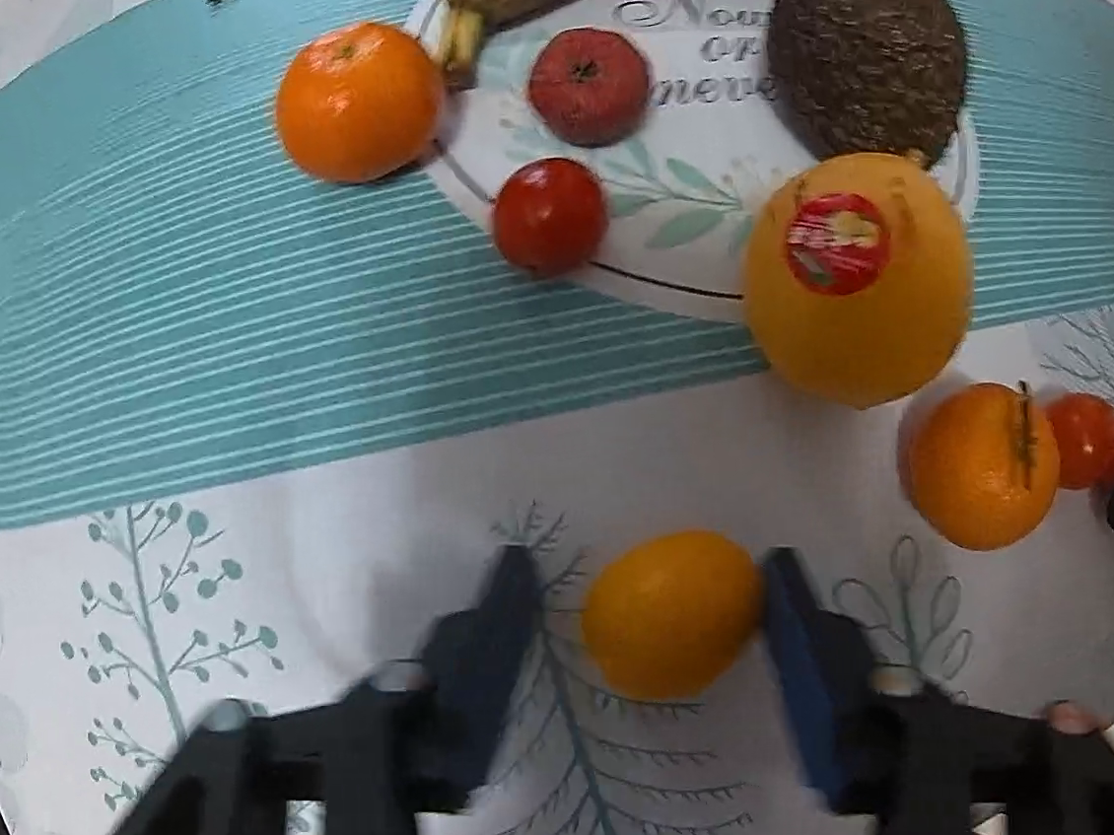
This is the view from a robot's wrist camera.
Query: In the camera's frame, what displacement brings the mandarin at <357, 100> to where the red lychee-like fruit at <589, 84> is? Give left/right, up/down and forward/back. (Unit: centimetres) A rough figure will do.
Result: right: 5, up: 1 and forward: 2
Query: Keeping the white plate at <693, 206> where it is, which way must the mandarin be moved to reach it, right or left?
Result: right
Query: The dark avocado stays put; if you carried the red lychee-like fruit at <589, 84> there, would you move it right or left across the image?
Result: right
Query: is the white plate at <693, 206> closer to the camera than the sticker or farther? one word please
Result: farther
